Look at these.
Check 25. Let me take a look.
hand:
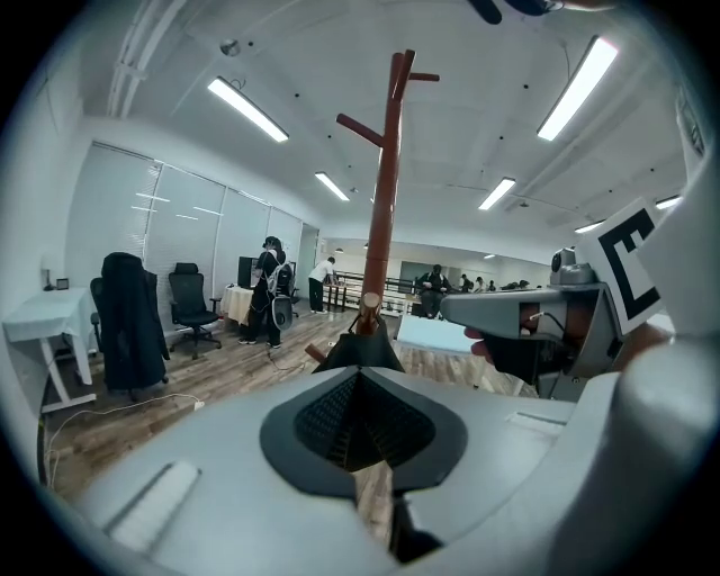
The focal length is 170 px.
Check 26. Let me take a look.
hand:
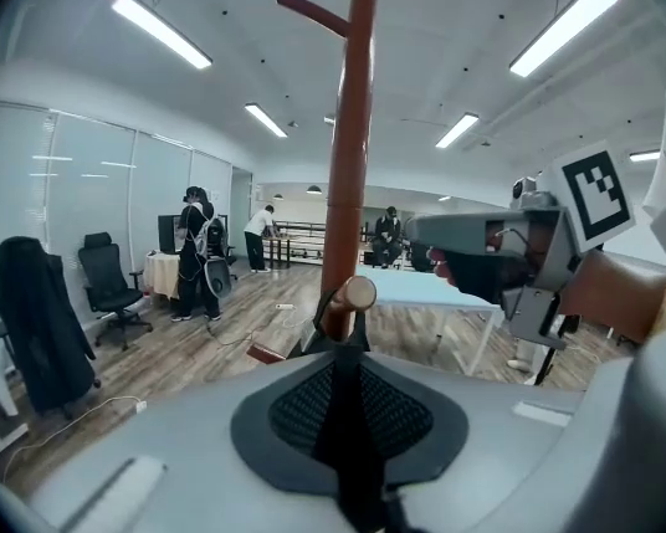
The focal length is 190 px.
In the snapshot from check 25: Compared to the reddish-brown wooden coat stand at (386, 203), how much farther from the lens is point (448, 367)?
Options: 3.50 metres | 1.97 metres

1.97 metres

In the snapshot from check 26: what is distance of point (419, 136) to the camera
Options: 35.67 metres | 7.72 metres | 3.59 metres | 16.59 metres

3.59 metres

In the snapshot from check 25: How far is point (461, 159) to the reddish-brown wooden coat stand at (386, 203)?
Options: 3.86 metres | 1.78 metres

3.86 metres

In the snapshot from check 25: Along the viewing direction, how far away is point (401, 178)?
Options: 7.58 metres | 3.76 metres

3.76 metres

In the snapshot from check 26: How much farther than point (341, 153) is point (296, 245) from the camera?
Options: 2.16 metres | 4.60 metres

4.60 metres

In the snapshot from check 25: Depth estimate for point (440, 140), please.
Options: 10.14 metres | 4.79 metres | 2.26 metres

2.26 metres

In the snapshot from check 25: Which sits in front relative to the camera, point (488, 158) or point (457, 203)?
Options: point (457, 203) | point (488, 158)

point (488, 158)

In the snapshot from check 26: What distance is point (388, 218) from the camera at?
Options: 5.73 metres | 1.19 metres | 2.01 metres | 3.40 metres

3.40 metres

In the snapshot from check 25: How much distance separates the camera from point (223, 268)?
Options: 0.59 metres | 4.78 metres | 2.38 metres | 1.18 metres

2.38 metres

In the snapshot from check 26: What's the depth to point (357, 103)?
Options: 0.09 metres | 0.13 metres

0.13 metres

